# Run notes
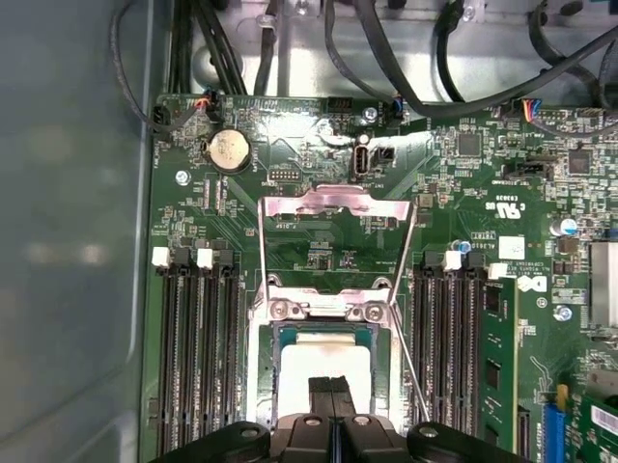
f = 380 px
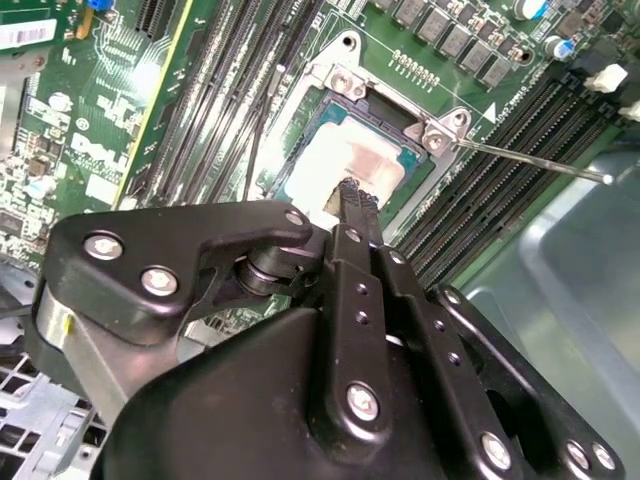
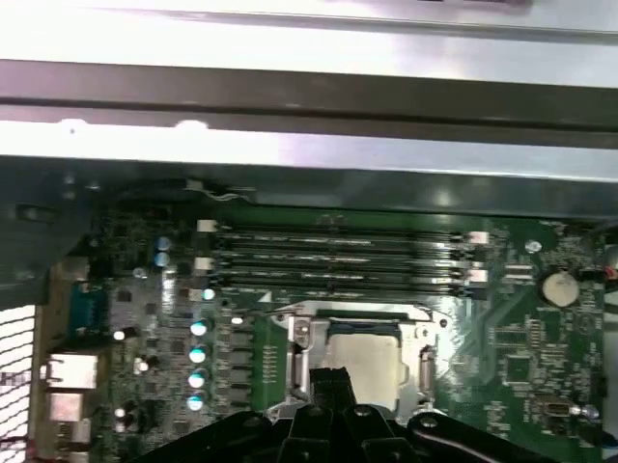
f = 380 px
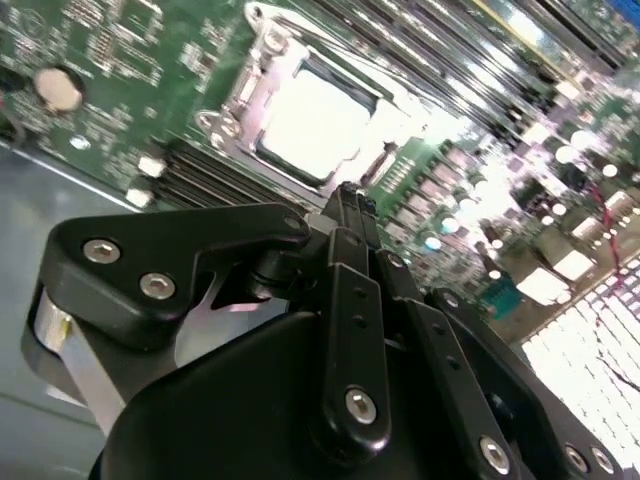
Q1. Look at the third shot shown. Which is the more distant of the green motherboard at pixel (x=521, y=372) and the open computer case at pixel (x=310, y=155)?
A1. the green motherboard

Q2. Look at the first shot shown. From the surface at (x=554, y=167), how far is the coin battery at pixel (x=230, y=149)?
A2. 6.6 inches

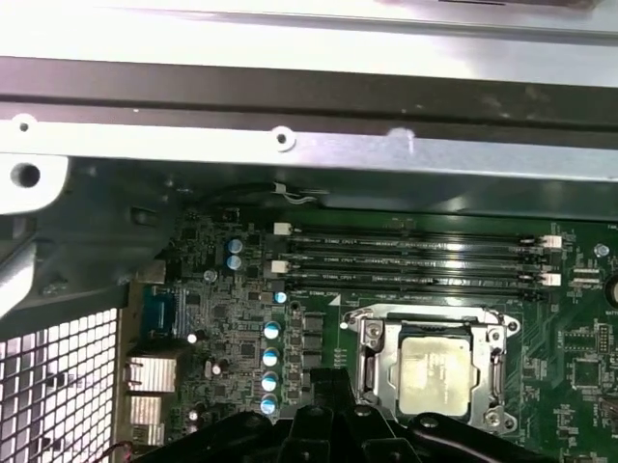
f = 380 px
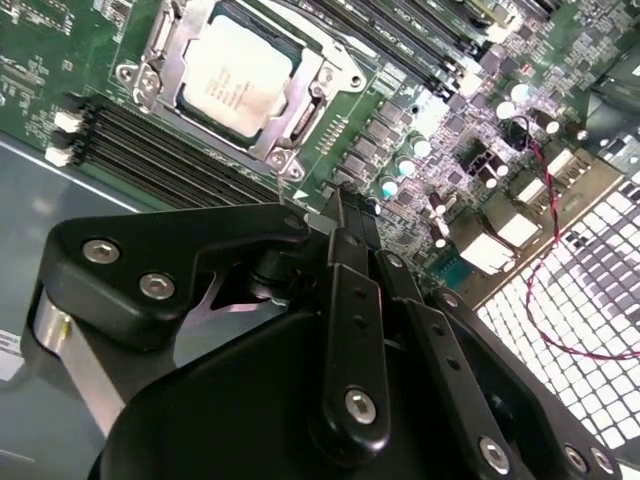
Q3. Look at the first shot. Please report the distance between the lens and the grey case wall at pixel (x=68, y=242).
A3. 5.2 inches

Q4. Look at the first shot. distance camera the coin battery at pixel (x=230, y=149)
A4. 7.4 inches

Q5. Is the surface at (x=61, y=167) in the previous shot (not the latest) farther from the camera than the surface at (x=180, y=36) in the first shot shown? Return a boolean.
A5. false

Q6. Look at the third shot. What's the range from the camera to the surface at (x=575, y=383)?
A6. 8.7 inches

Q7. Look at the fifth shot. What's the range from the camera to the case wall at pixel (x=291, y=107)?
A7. 2.9 inches

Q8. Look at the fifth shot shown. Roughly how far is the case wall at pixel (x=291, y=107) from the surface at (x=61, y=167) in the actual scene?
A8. 1.9 inches

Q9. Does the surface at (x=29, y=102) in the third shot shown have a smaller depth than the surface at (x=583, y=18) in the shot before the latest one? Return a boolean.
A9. true

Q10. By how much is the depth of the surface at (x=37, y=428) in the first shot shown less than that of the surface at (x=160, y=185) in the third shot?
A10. 2.1 inches

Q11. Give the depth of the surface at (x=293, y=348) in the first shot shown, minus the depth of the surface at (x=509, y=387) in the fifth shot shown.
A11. -1.5 inches

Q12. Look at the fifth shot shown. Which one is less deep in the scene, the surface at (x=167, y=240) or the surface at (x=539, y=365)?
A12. the surface at (x=167, y=240)

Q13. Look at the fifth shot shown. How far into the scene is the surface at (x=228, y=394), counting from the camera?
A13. 8.6 inches

